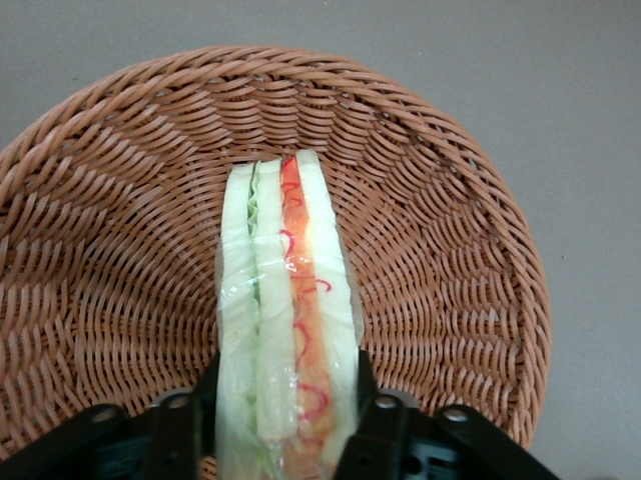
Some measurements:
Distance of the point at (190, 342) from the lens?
8.7 inches
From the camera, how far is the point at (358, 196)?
8.9 inches
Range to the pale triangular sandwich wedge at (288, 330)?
5.4 inches
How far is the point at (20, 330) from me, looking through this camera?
7.5 inches
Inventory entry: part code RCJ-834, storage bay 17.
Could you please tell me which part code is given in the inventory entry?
The part code given in the entry is RCJ-834.
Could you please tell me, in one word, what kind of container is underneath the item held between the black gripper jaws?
Basket
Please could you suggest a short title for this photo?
Gripper Reaching for a Wrapped Sandwich
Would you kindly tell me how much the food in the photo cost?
I'm sorry, but the photo doesn't show a price, so I can't tell what it cost.
